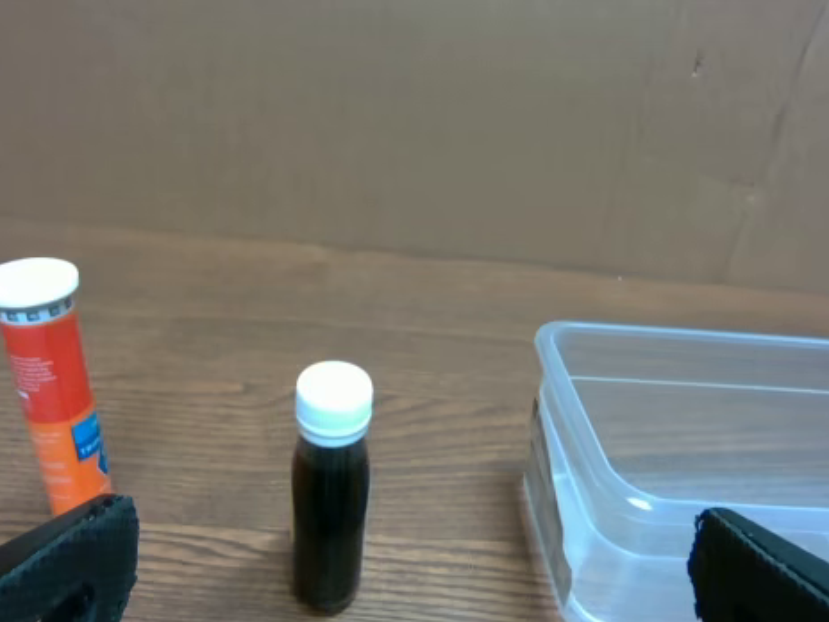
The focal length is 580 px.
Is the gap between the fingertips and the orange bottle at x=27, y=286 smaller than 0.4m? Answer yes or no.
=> yes
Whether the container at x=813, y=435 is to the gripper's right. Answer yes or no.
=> yes
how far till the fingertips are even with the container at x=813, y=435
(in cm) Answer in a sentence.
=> Counting only the direction the gripper points, the container at x=813, y=435 is ahead of the jaw tips by 21.5cm.
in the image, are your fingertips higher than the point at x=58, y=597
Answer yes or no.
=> Yes.
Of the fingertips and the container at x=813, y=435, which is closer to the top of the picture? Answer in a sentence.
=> The container at x=813, y=435 is nearer the top of the picture than the fingertips.
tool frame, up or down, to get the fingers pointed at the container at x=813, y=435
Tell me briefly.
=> You'd move down.
